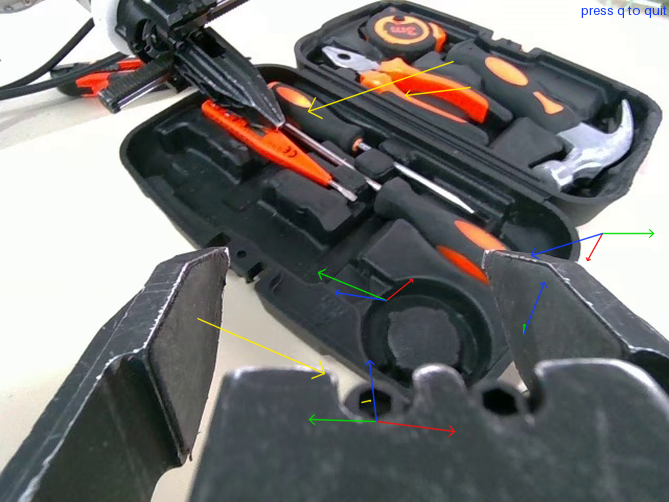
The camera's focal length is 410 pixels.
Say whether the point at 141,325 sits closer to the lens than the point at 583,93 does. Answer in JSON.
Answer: {"result": true}
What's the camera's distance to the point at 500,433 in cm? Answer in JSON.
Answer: {"result_cm": 4.4}
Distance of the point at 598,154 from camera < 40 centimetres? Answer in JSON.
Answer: {"result": true}
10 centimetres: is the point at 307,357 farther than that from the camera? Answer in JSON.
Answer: {"result": true}
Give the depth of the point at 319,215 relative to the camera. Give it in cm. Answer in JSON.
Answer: {"result_cm": 22.3}
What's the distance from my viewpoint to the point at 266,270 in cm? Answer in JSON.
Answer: {"result_cm": 20.0}
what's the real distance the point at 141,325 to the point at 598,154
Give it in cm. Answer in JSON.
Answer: {"result_cm": 27.5}
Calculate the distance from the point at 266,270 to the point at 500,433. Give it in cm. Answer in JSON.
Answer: {"result_cm": 16.4}
